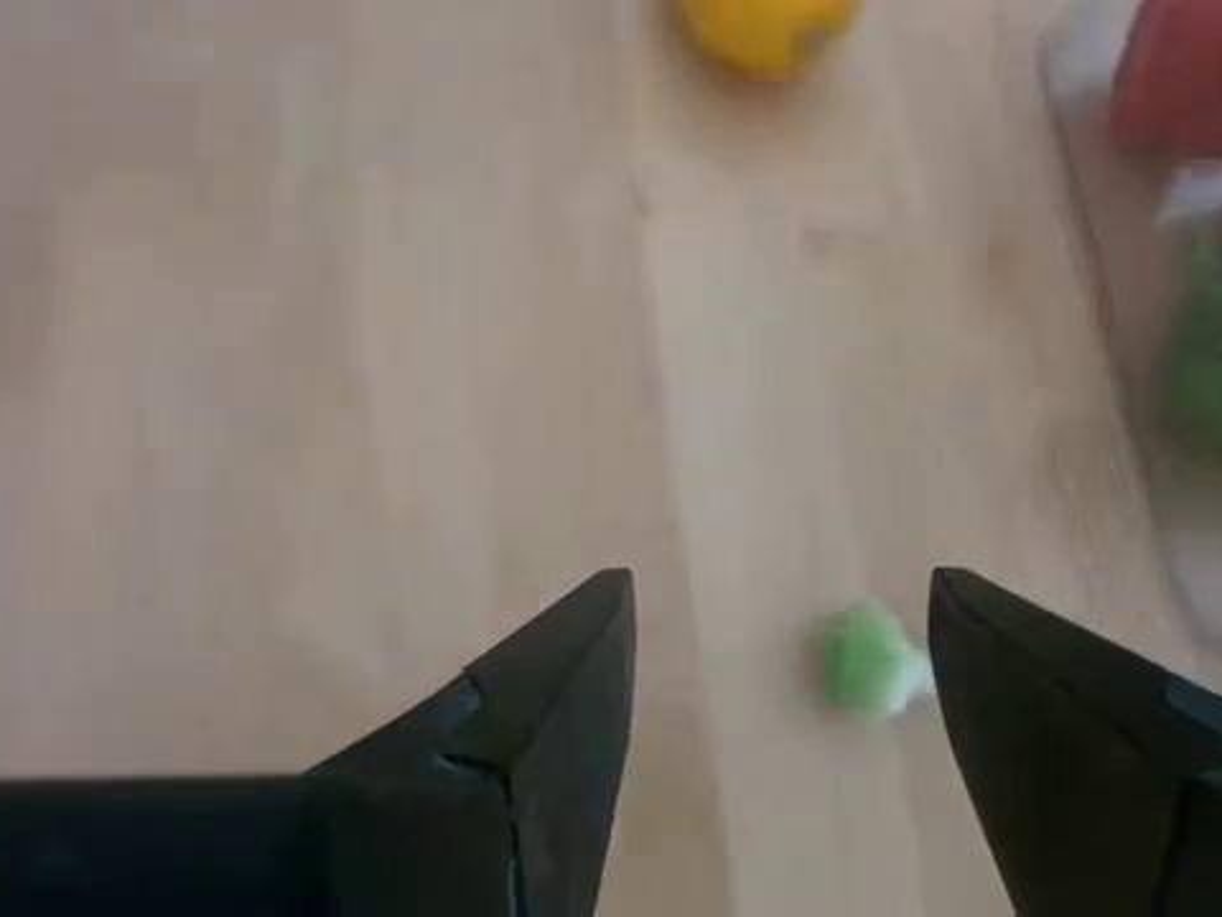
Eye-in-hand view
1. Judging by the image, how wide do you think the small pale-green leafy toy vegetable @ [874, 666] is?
24 mm.
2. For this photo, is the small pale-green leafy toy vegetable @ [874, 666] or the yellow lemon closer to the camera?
The small pale-green leafy toy vegetable.
